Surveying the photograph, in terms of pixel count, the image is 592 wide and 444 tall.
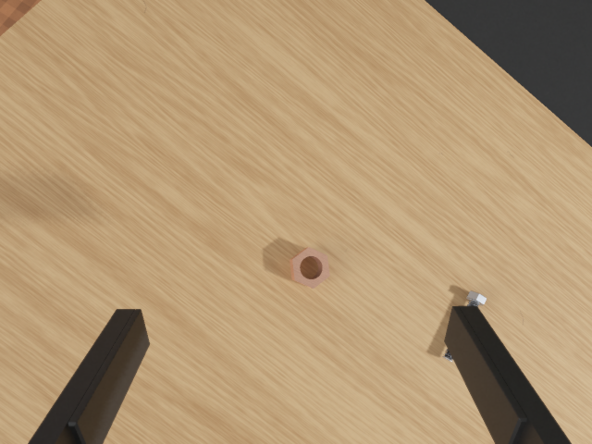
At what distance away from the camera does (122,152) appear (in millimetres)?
194

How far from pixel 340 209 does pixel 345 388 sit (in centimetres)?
9.9

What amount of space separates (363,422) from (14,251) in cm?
20.1

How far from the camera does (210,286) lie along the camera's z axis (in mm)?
194

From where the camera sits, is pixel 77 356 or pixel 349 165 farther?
pixel 349 165

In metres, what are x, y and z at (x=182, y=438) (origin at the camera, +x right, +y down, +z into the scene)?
(-0.057, 0.109, 0.183)

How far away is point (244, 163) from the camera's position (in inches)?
8.05

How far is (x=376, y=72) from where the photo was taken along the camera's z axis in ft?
0.74

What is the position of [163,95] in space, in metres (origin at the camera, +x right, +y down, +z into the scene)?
(-0.073, -0.070, 0.201)

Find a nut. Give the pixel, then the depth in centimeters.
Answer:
(321, 267), 19.7 centimeters

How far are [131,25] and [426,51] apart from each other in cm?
17.8

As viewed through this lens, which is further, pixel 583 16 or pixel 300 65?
pixel 583 16

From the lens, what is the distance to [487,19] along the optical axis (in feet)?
0.80

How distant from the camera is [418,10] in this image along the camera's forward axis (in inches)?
9.27

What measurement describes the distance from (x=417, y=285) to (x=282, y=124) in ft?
0.40

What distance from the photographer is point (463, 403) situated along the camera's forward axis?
0.689 feet

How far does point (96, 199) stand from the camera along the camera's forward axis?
189 millimetres

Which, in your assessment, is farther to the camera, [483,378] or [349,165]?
[349,165]
